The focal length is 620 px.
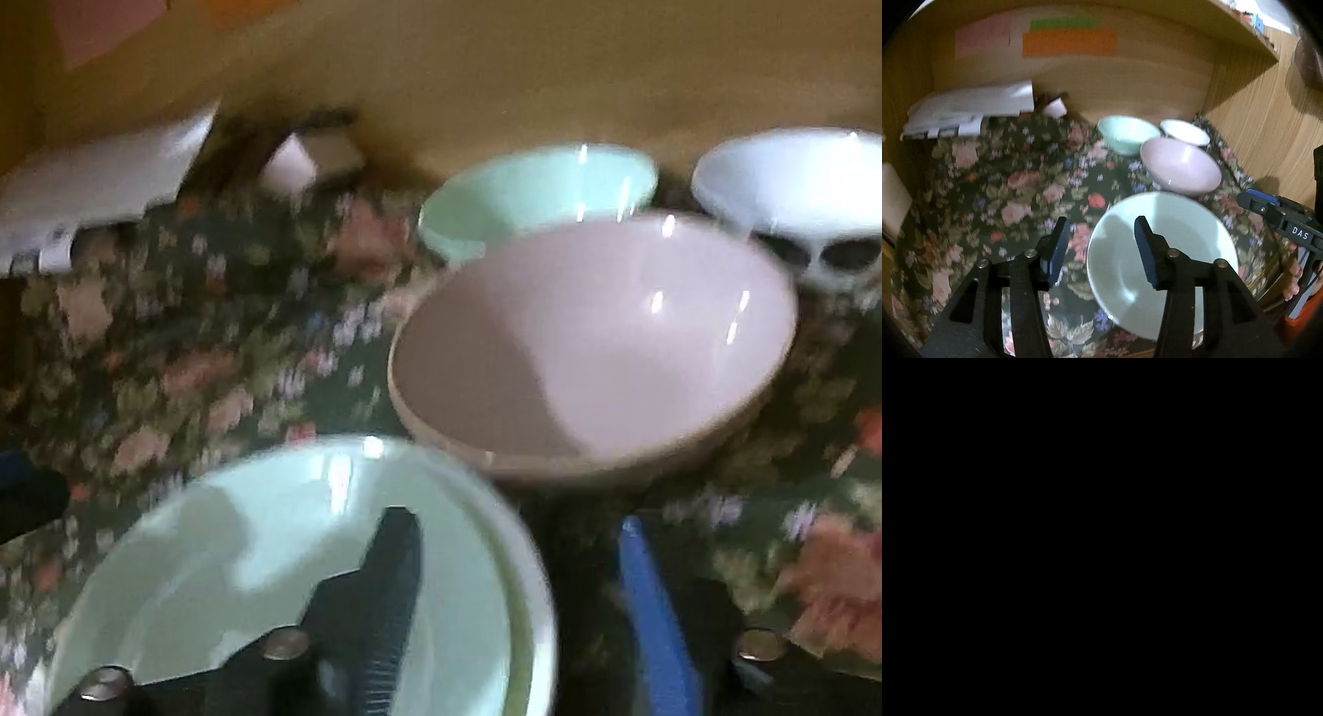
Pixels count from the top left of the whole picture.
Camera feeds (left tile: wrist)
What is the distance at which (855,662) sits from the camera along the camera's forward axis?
13.1 centimetres

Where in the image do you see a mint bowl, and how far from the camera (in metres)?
(534, 190), 0.413 metres

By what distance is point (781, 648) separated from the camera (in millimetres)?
67

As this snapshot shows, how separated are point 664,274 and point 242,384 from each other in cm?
25.3

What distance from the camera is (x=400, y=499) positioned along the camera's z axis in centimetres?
22.5

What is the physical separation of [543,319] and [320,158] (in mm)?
214

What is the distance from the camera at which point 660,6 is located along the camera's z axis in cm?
32.4

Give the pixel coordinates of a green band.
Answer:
[510, 702]

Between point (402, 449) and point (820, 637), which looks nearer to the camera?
point (820, 637)

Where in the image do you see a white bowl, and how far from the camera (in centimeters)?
[820,184], 32.3 centimeters

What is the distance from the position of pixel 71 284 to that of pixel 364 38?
0.929 feet

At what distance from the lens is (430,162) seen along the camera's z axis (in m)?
0.45

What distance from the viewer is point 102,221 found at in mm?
354

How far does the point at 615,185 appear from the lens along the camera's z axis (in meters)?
0.38

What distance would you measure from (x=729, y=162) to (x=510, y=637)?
0.31 meters

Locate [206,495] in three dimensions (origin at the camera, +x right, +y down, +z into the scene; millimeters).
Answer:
(-102, 58, 251)

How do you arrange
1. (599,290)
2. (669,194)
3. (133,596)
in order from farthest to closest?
(669,194) > (599,290) > (133,596)

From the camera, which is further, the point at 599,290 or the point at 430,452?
the point at 599,290

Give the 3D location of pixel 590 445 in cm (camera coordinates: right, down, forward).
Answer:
(6.1, 3.6, 24.8)

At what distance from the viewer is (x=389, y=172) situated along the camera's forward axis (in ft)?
1.51

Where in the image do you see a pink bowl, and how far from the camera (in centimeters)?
[595,335], 28.5 centimeters
